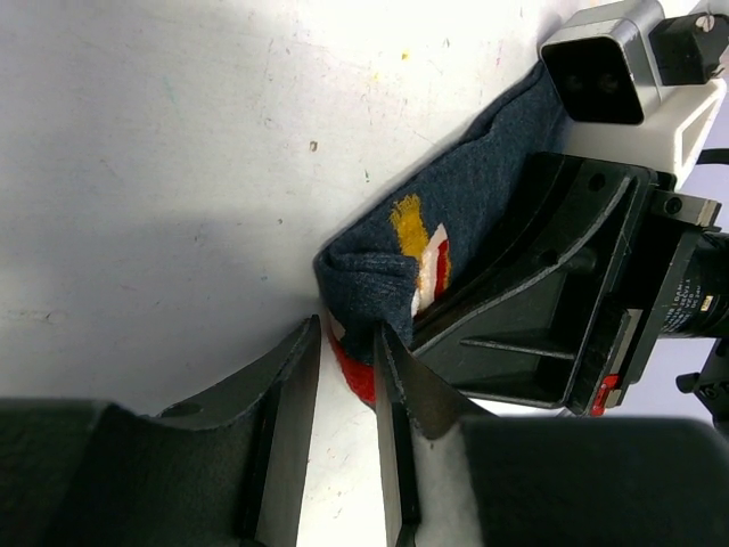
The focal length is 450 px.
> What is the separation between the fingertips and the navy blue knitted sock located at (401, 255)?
32 mm
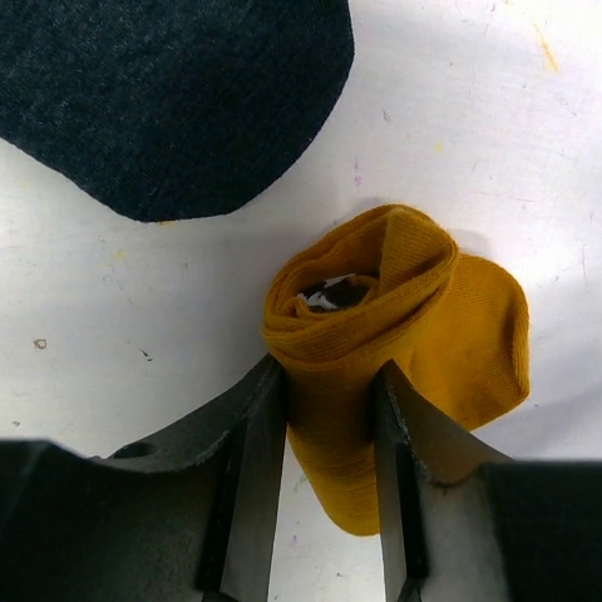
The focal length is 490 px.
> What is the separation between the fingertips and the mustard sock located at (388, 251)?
42 mm
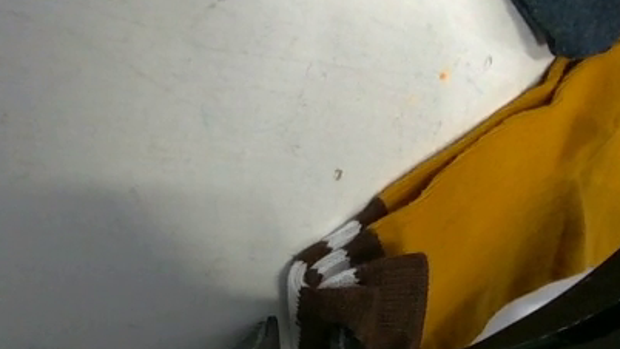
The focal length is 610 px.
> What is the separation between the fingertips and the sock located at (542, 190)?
117 mm
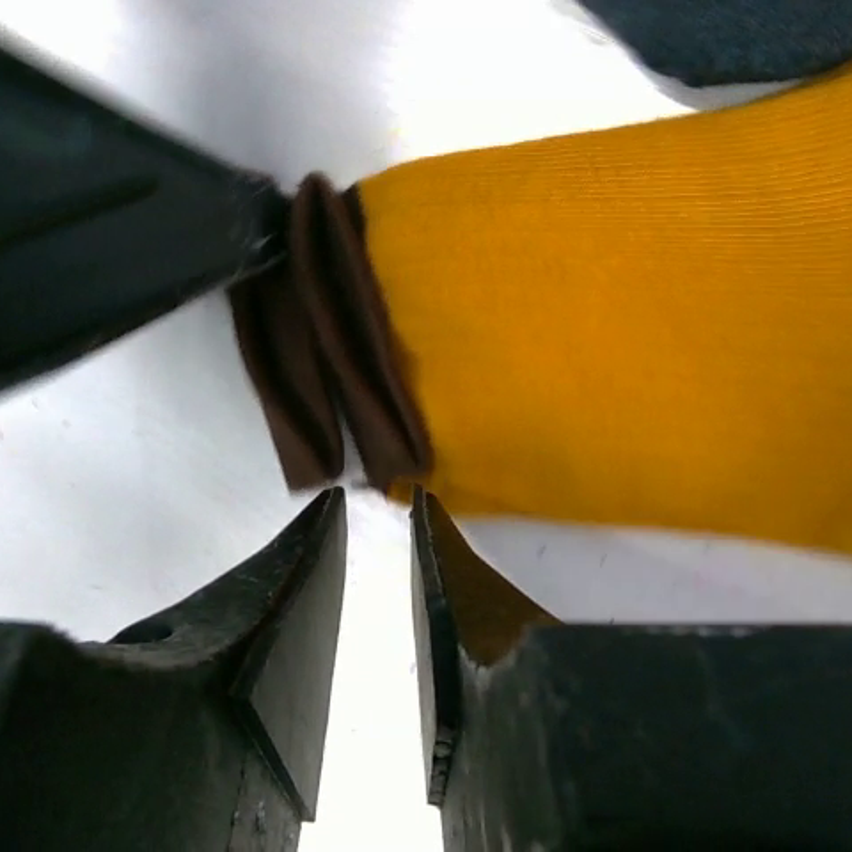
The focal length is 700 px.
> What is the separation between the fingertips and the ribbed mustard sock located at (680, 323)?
71 mm
